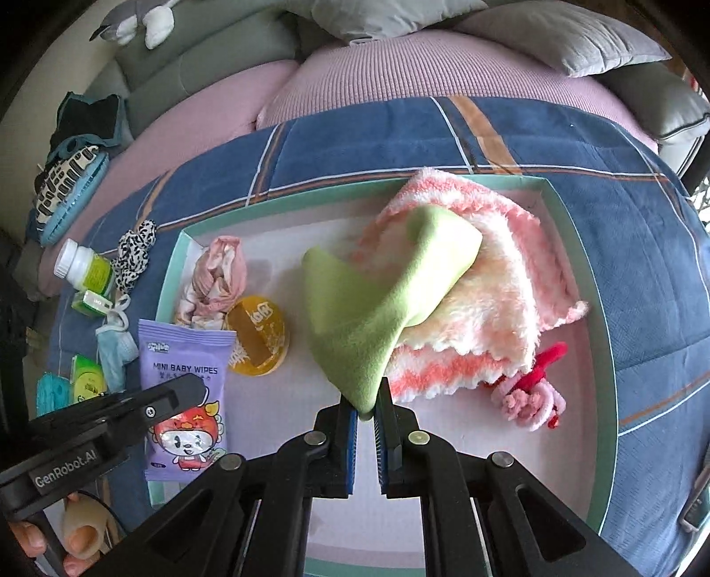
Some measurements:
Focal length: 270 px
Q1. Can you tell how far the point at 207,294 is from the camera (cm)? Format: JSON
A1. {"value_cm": 16.0}

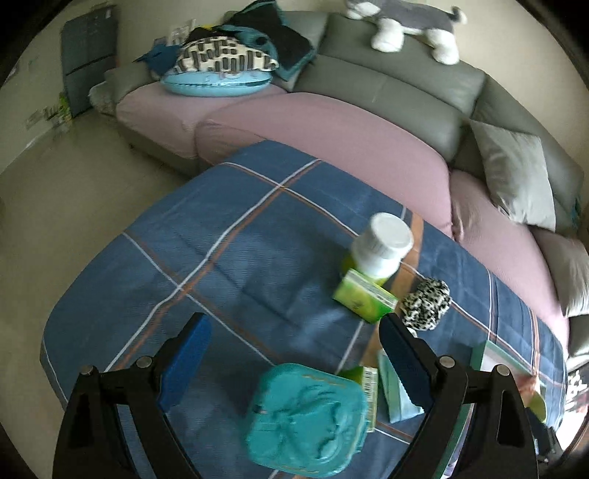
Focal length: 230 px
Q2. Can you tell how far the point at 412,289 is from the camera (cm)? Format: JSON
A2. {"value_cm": 27.9}

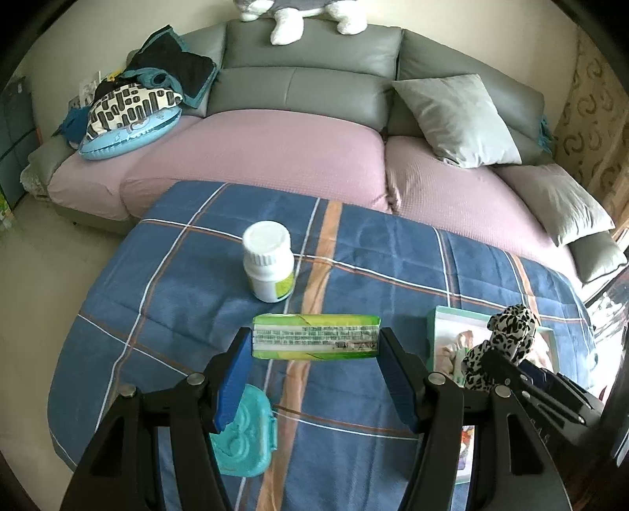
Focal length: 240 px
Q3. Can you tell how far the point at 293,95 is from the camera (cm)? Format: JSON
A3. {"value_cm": 73.7}

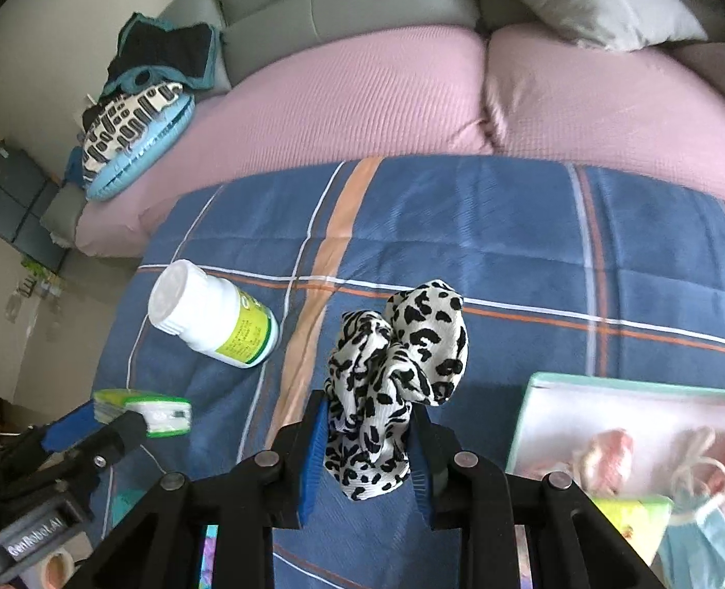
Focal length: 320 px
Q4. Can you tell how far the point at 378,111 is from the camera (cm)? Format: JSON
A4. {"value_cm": 36.9}

